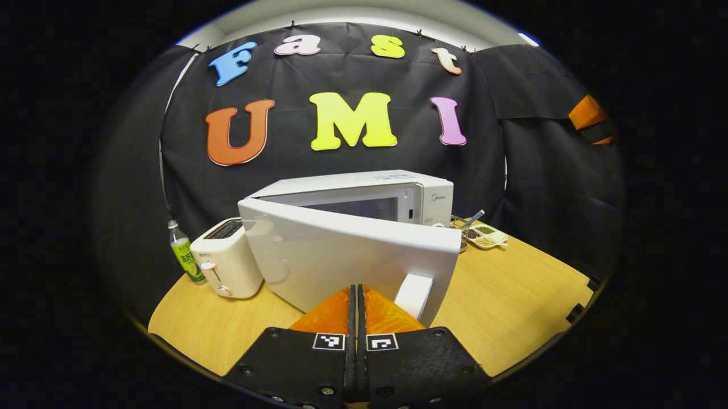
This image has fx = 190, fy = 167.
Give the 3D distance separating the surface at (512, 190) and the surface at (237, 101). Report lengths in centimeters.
about 143.4 cm

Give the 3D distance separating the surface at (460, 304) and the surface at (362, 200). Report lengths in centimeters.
about 31.1 cm

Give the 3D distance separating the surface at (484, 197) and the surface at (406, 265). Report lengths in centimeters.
about 93.6 cm

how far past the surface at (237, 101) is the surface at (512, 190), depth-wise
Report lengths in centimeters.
about 28.4 cm

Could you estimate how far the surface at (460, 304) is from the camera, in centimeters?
about 27.5 cm

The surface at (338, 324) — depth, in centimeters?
about 8.5 cm

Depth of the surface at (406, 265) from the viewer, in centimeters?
about 13.2 cm

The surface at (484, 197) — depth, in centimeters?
about 82.3 cm

